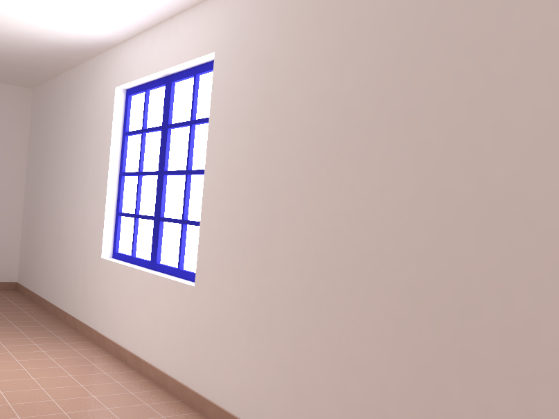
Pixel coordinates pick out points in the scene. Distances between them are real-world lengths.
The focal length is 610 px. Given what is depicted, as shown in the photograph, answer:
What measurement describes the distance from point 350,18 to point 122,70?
2846 mm

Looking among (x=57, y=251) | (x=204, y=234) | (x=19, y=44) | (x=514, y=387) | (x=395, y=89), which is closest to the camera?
(x=514, y=387)

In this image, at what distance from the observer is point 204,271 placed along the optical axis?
3.65 m

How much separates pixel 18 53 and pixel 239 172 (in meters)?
3.52

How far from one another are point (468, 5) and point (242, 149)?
5.05 ft

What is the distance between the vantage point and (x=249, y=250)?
3.26m

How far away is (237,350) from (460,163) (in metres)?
1.68

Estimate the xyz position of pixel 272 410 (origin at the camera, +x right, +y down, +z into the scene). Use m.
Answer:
(-0.03, 0.98, 2.97)

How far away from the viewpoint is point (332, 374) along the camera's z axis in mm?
2634

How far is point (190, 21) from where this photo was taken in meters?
4.07

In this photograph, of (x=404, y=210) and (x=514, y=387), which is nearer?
(x=514, y=387)

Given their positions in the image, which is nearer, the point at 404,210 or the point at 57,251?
the point at 404,210

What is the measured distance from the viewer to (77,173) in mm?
5856

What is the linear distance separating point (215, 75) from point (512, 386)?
252cm

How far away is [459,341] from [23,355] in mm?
3502

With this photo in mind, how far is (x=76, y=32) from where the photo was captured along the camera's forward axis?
491 centimetres

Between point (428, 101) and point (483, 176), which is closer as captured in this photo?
point (483, 176)

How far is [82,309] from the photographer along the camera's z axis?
546cm

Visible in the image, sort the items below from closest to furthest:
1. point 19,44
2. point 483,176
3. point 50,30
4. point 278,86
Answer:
point 483,176 → point 278,86 → point 50,30 → point 19,44

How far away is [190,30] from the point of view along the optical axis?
160 inches

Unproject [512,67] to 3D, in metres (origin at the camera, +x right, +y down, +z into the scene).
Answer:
(0.77, -0.47, 2.03)

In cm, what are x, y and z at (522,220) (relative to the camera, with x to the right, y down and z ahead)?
(77, 4, 195)

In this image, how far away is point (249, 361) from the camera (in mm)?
3176
